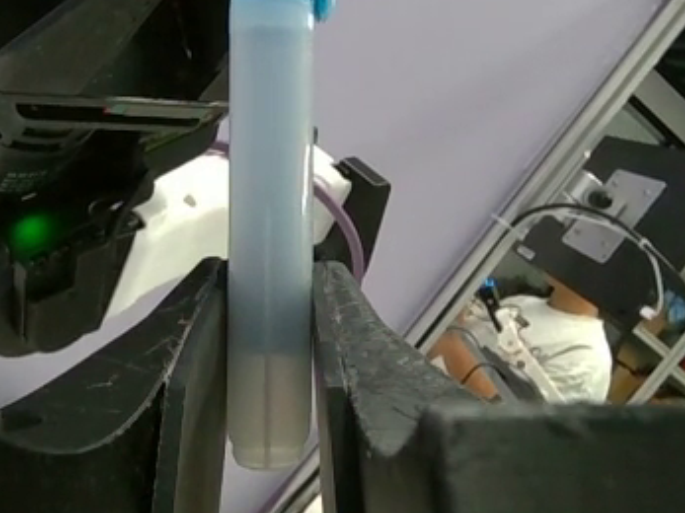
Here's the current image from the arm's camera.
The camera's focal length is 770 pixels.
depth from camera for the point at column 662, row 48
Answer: 887 mm or so.
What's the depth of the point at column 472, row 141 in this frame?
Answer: It's 885 mm away.
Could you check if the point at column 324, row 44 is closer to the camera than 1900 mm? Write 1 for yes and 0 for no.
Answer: 1
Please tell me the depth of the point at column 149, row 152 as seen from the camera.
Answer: It's about 316 mm away.
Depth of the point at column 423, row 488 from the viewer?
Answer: It's 35 mm away.
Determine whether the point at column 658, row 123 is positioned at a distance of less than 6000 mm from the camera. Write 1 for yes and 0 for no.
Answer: 1
